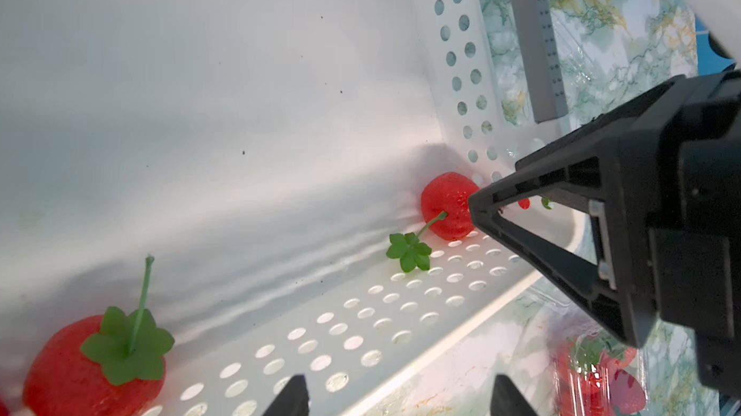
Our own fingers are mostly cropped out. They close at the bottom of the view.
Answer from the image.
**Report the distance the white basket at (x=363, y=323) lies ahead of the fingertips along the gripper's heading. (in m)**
0.062

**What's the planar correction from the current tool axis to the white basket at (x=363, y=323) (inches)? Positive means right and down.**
-0.5, 1.5

